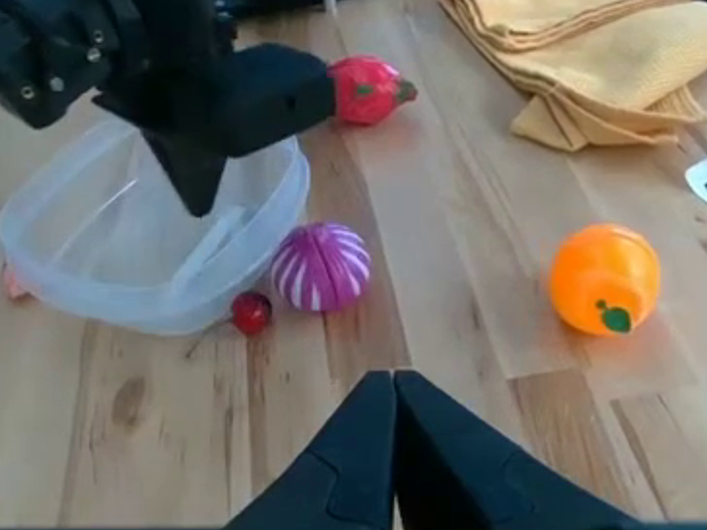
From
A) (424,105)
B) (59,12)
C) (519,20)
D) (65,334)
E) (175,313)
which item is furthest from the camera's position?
(519,20)

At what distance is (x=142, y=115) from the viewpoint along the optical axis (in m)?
0.27

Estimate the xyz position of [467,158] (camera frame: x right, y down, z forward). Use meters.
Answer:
(0.080, -0.075, 0.453)

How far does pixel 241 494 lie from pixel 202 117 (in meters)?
0.17

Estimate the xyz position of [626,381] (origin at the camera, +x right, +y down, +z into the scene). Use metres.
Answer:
(0.135, 0.058, 0.315)

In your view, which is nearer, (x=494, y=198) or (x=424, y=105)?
(x=494, y=198)

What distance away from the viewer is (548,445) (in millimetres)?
295

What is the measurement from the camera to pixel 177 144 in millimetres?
272

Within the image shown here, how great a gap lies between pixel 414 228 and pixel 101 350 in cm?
20.4

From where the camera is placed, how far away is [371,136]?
482 millimetres

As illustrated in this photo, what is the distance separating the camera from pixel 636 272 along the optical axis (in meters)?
0.31

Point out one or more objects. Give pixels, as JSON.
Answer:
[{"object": "clear tupperware", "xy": [84, 257]}]

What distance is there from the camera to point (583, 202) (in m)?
0.41

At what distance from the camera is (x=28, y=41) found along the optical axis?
230 millimetres

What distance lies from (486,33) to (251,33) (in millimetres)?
227

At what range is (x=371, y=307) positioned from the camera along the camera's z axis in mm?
363

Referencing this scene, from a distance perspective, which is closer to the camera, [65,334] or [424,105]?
[65,334]

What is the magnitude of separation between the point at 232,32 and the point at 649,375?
25.7 cm
